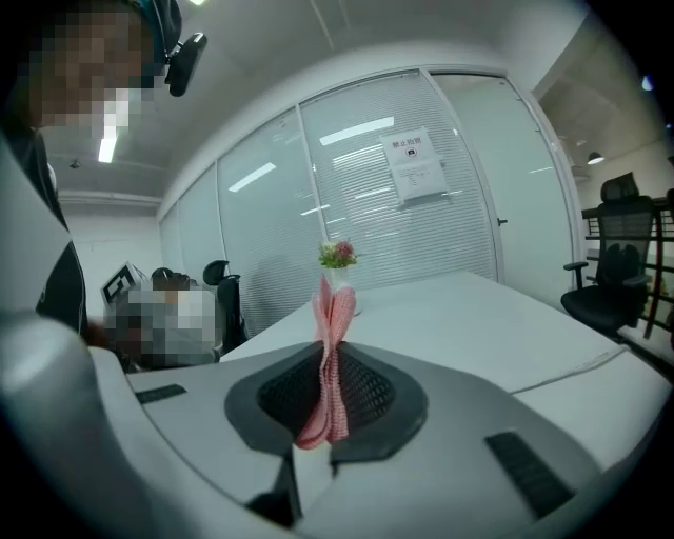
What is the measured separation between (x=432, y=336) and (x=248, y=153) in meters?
1.996

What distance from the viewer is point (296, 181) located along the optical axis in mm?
1182

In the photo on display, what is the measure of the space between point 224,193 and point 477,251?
2.336m

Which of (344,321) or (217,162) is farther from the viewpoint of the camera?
(217,162)

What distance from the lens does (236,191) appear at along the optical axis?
1.410 m

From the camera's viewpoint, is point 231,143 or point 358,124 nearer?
point 358,124

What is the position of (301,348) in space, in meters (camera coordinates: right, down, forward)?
(-0.020, 0.054, 0.095)

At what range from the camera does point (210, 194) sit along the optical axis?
1573 millimetres

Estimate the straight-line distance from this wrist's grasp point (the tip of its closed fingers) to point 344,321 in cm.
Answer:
2.1

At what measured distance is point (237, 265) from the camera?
1.500 metres

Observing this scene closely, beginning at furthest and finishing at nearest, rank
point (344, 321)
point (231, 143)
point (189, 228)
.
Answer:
point (189, 228) > point (231, 143) > point (344, 321)

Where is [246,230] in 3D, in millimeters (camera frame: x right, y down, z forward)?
(-823, -335, 1406)

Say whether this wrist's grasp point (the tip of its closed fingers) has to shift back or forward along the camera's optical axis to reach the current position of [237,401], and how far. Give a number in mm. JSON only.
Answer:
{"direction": "back", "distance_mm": 66}

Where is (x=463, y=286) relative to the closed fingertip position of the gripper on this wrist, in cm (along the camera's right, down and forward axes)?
(59.3, 4.6, 48.3)

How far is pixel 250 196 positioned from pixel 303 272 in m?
0.912

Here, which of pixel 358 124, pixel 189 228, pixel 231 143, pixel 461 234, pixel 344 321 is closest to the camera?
pixel 344 321

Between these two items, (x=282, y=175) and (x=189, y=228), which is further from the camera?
(x=189, y=228)

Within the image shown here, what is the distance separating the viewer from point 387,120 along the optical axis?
902 millimetres

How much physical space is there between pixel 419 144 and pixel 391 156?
8.79 inches

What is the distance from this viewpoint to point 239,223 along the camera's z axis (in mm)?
1432

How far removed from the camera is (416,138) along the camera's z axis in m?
0.857

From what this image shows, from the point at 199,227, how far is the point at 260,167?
4.002ft

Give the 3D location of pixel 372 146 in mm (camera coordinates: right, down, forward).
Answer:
(283, -841, 965)

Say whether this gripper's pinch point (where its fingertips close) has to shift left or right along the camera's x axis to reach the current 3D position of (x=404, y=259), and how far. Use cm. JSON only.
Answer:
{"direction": "right", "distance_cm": 48.0}

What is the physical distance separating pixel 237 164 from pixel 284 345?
182.0 centimetres

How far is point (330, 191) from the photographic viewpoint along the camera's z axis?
110.3cm

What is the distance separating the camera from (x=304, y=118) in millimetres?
1094
